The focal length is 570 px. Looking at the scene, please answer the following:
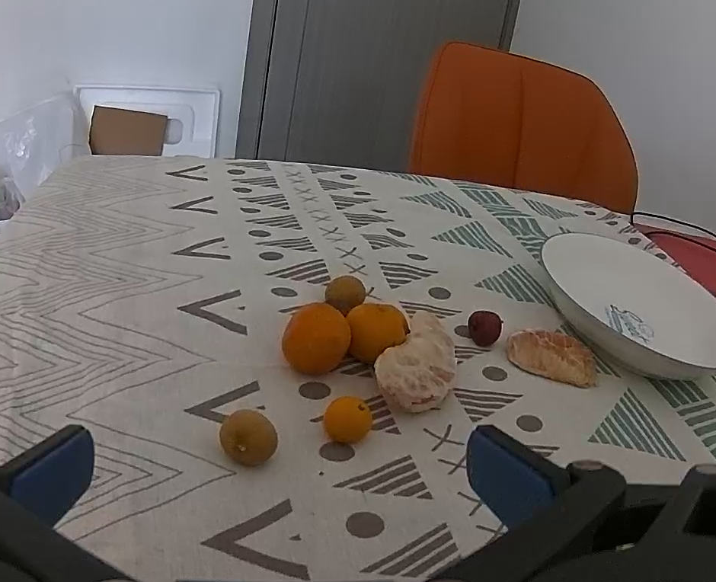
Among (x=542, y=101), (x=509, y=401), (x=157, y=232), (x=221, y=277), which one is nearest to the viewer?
(x=509, y=401)

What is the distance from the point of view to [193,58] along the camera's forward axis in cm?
159.5

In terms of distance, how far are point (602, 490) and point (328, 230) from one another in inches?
16.58

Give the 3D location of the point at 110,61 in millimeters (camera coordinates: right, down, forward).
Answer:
(-742, -716, 1525)

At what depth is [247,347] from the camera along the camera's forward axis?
1.102ft

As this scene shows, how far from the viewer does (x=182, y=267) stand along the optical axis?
0.397 meters

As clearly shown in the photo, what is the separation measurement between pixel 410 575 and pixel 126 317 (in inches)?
8.91

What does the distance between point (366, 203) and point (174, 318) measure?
0.276 meters

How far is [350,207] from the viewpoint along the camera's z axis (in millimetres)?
548

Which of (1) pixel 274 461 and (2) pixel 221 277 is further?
(2) pixel 221 277

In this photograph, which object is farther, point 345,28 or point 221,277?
point 345,28

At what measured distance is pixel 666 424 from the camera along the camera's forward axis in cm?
35.7

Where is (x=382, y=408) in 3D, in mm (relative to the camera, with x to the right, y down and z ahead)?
(15, 67, 319)

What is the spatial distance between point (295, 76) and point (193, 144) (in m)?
0.394

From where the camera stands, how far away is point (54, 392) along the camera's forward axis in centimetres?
26.7

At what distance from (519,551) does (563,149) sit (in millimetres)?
1026

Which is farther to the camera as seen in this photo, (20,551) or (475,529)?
(475,529)

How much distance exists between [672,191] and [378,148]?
1015 mm

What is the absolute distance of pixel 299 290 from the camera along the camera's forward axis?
0.398 meters

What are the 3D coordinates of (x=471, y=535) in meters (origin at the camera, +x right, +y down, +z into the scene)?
(0.056, 0.116, 0.250)

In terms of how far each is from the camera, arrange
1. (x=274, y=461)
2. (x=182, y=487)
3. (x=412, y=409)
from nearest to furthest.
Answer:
1. (x=182, y=487)
2. (x=274, y=461)
3. (x=412, y=409)

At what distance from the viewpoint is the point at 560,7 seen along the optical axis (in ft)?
5.005

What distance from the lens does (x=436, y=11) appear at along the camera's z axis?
1701 mm
